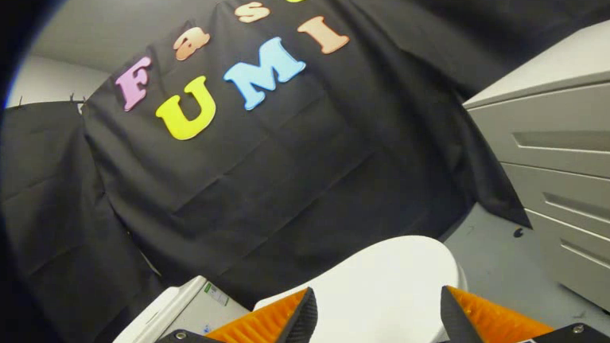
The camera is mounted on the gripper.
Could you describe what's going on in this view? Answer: A tilted view shows a rounded white surface in front of a dark fabric backdrop decorated with colorful letters. Pale drawers stand on the right, and gripper fingers with orange parts poke in at the bottom.
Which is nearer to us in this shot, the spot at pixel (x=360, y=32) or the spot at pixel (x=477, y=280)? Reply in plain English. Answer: For the spot at pixel (x=360, y=32) versus the spot at pixel (x=477, y=280), closer to the camera is the spot at pixel (x=477, y=280).
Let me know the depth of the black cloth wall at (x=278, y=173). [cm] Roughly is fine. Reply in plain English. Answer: The range from the camera to the black cloth wall at (x=278, y=173) is 115 cm.
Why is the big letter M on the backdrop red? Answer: The big letter M is actually light blue, not red.
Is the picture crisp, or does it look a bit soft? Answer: It looks a bit soft, and the white surface at the bottom is so bright that it shows almost no detail.
